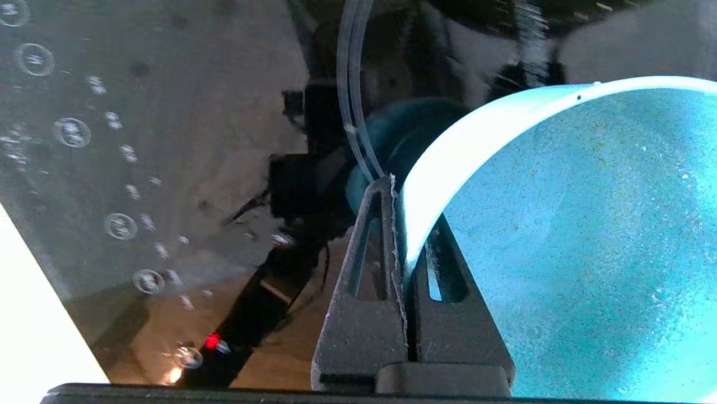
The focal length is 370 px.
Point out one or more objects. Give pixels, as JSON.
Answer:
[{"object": "teal bowl", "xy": [560, 235]}, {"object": "black cooktop", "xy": [139, 139]}]

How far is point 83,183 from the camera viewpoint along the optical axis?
0.19 metres

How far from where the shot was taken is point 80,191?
0.626ft
